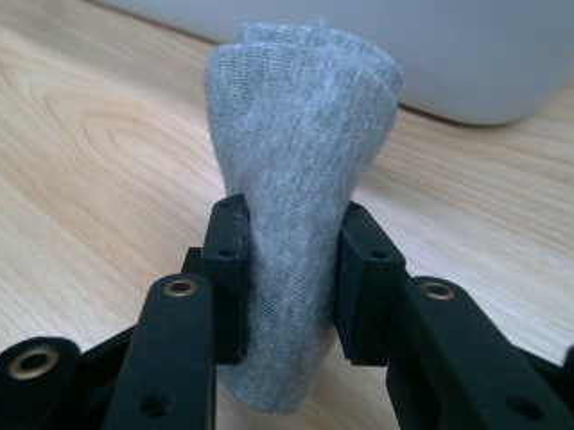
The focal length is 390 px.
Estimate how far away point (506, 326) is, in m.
0.121
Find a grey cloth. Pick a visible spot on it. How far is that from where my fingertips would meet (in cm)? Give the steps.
Where the fingertips would meet: at (284, 237), depth ≈ 11.2 cm
Grey cloth: at (304, 85), depth ≈ 8.0 cm
Forward = object depth - fingertip depth = 8.0 - 11.2 = -3.2 cm
Right of the fingertips ≈ 0.1 cm
Down from the fingertips ≈ -3.3 cm
Distance = √(forward² + right² + down²) = √((-3.2)² + 0.1² + (-3.3)²) = 4.6 cm
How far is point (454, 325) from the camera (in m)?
0.060
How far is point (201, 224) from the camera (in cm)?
15.2
